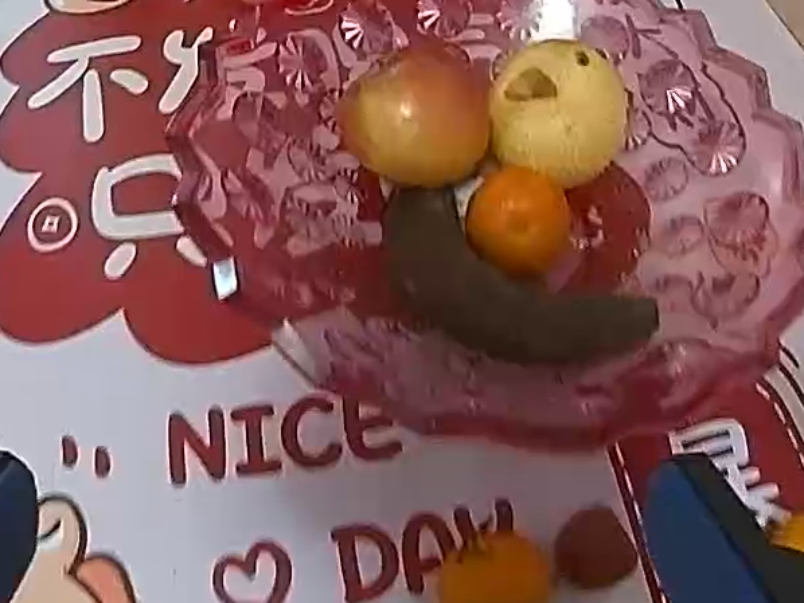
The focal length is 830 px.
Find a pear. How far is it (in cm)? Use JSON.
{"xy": [558, 112], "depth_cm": 34.8}
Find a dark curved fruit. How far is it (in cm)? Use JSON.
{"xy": [510, 297], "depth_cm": 30.9}
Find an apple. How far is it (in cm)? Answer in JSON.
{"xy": [416, 120], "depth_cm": 34.3}
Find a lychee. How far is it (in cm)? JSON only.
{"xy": [594, 548], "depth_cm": 28.9}
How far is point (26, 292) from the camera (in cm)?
35.9
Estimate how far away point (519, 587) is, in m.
0.26
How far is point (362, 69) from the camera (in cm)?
40.4
